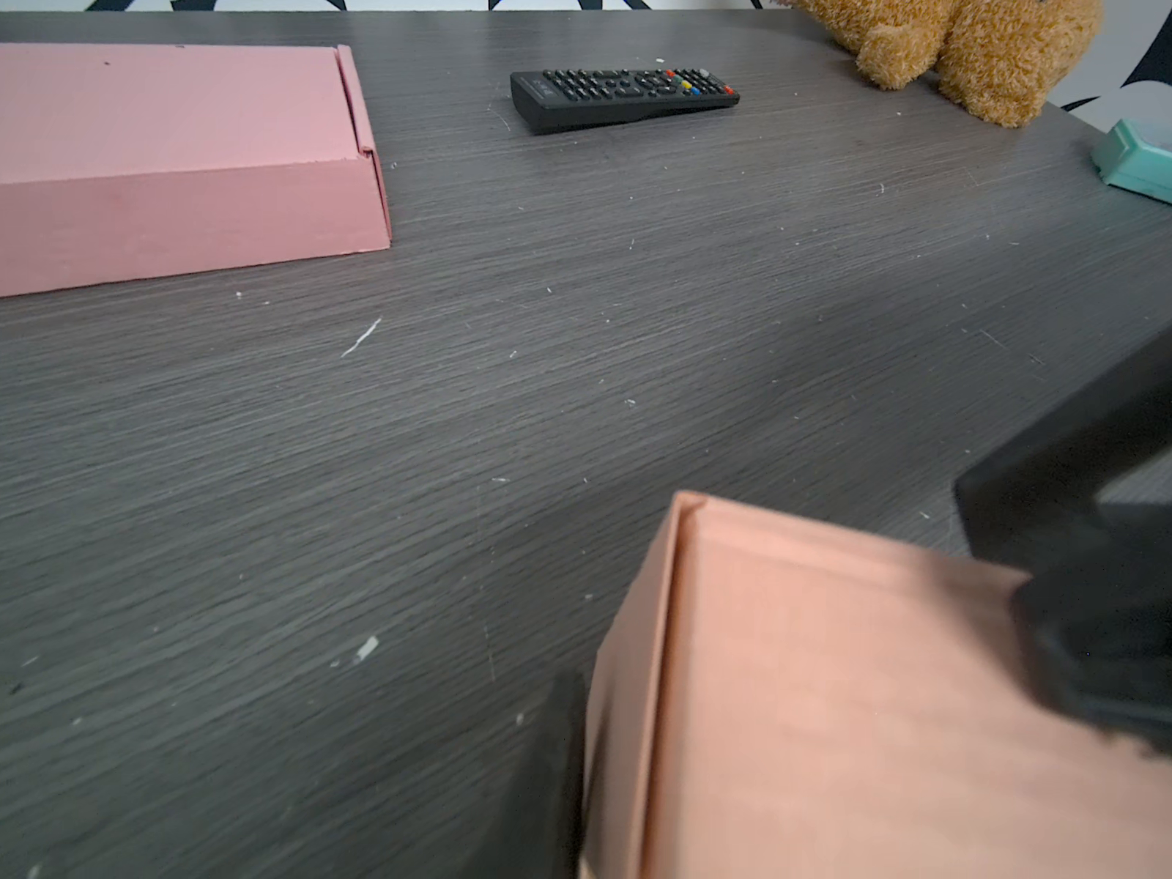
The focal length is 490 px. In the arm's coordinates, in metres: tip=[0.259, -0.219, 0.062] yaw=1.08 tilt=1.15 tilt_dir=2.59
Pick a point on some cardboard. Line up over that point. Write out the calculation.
Cardboard: pixel (80, 166)
Going straight down, the gripper lands at: (578, 747)
Gap right in the image ≈ -0.187 m
Gap up in the image ≈ 0.157 m
Image right, in the arm's axes = (cos(yaw), sin(yaw)) = (cos(1.08), sin(1.08)) = (0.471, 0.882)
Image up, in the arm's axes = (-sin(yaw), cos(yaw)) = (-0.882, 0.471)
Move = gap right × image right + gap up × image up = -0.187 × (0.471, 0.882) + 0.157 × (-0.882, 0.471) = (-0.227, -0.091) m
Target = tip + move = (0.259, -0.219) + (-0.227, -0.091) = (0.032, -0.310) m
Length of the move = √((-0.227)² + (-0.091)²) = 0.245 m
Lined up before the move (within 0.02 m)? 0.245 ≥ 0.02, so no
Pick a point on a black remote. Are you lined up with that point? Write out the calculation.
Black remote: pixel (559, 99)
Going straight down, the gripper lands at: (578, 747)
Gap right in the image ≈ -0.025 m
Gap up in the image ≈ 0.311 m
Image right, in the arm's axes = (cos(yaw), sin(yaw)) = (cos(1.08), sin(1.08)) = (0.471, 0.882)
Image up, in the arm's axes = (-sin(yaw), cos(yaw)) = (-0.882, 0.471)
Move = gap right × image right + gap up × image up = -0.025 × (0.471, 0.882) + 0.311 × (-0.882, 0.471) = (-0.286, 0.124) m
Target = tip + move = (0.259, -0.219) + (-0.286, 0.124) = (-0.027, -0.095) m
Length of the move = √((-0.286)² + 0.124²) = 0.312 m
Lined up (within 0.02 m)? 0.312 ≥ 0.02, so no
